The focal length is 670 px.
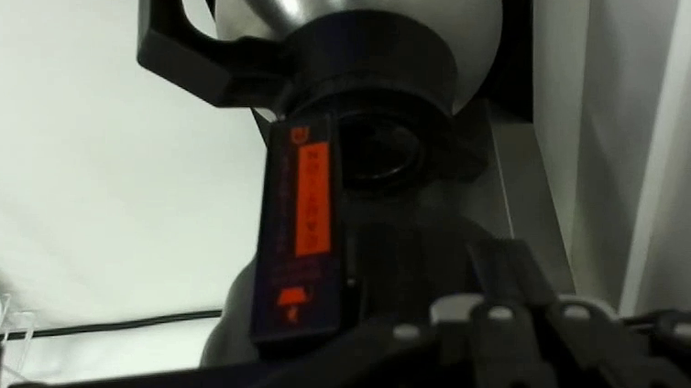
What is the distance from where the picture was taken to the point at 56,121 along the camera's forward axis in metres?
0.583

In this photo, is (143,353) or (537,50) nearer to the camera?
(537,50)

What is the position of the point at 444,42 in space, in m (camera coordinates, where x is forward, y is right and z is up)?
(0.352, 0.052, 0.079)

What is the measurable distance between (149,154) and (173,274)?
0.198 m

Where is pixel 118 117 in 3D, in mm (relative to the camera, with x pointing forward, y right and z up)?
(581, -192, 65)

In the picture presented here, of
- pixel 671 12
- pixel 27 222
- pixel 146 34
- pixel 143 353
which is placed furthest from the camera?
pixel 143 353

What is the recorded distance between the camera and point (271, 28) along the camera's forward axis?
0.345 m

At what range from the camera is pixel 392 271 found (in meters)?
0.232

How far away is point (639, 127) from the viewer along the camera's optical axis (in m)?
0.414

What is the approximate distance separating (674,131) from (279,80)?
22.8cm

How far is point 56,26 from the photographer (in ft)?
1.671

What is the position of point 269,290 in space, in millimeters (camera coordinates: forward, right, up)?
(182, -20, -26)

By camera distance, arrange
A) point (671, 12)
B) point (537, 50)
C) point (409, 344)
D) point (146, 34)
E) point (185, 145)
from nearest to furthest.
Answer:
point (409, 344), point (146, 34), point (671, 12), point (537, 50), point (185, 145)

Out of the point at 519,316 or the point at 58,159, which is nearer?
the point at 519,316

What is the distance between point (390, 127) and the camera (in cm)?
33.1

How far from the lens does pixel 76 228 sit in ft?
2.288

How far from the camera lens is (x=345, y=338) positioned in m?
0.118

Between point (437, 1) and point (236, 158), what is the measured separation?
31.3 cm

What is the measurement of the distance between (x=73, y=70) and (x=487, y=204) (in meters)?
0.345

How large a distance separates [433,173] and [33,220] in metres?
0.489

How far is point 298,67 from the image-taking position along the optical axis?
0.326 meters

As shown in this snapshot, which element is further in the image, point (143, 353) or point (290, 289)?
point (143, 353)

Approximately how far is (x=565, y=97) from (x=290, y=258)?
42.8 cm
